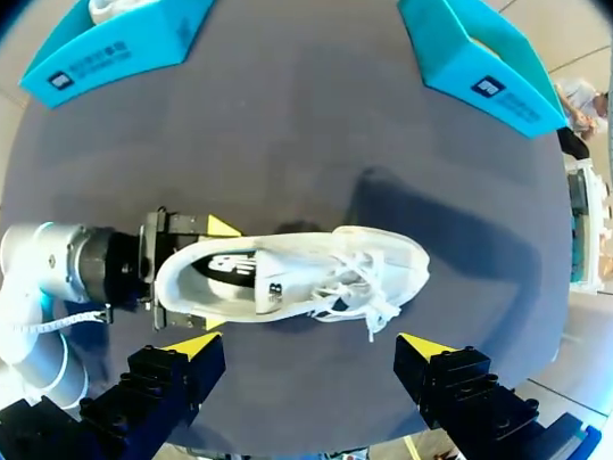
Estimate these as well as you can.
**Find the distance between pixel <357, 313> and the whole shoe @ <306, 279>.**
6.2 cm.

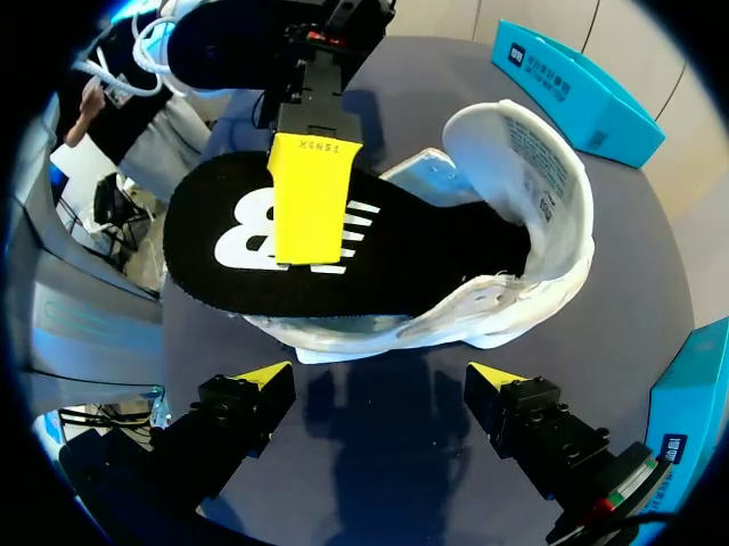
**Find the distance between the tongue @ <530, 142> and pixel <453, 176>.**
5.8 cm.

